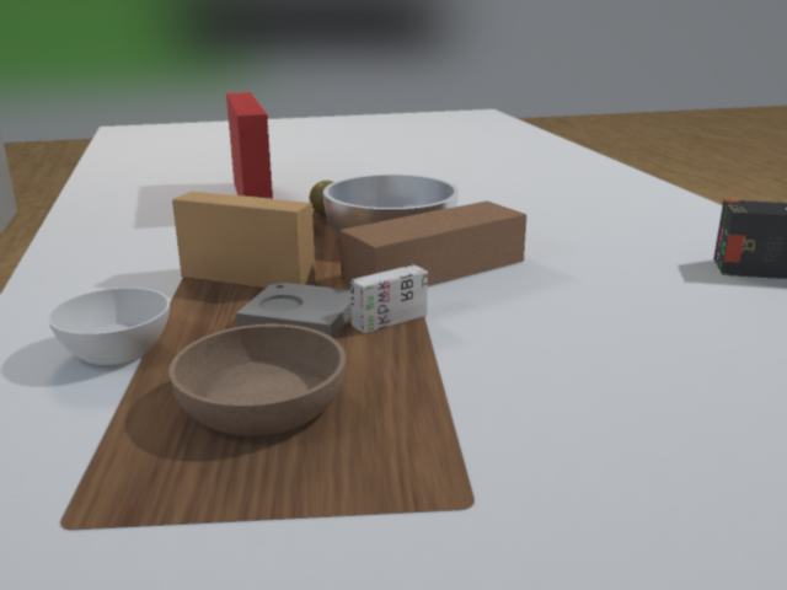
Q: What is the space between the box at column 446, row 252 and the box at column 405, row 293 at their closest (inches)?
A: 1.2
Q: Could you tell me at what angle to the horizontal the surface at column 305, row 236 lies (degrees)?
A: 90
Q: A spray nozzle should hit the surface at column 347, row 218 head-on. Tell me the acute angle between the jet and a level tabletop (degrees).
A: 5
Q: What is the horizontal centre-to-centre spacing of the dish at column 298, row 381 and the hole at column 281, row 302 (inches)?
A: 5.0
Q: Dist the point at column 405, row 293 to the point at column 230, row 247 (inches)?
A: 6.6
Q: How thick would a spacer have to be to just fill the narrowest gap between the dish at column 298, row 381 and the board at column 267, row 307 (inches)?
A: 1.7
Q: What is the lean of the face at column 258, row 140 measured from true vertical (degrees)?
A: 0
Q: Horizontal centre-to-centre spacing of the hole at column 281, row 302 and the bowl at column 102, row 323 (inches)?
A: 4.9
